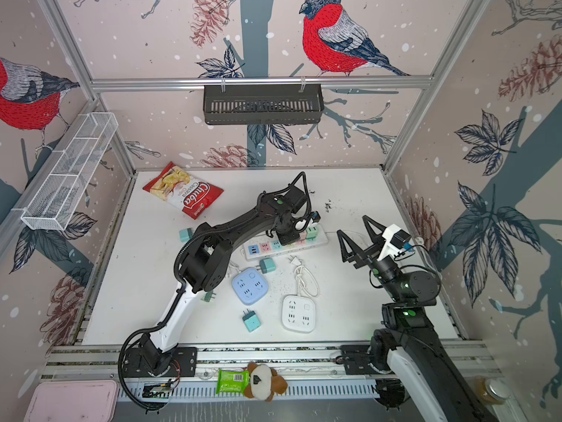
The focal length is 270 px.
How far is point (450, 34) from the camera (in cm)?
83.7
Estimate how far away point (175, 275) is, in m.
0.53
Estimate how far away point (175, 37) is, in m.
0.86
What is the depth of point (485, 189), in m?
0.73
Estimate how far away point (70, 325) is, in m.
0.85
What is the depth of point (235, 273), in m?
0.92
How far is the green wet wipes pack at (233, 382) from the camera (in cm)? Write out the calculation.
Actual span ≈ 8.5 cm
Endpoints: (217, 381), (249, 382)
Span in the image = √((249 − 217)² + (382 − 381)²) = 32 px
Distance = focal length × actual span ÷ span in the image = 270 × 8.5 ÷ 32 = 71.7 cm
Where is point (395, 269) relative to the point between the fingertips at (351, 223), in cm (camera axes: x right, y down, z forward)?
7.6, 10.0, -6.9
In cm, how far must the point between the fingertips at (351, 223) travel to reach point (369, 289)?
17.6
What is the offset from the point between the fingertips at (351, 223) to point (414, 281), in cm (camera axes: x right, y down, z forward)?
7.3, 10.2, -14.7
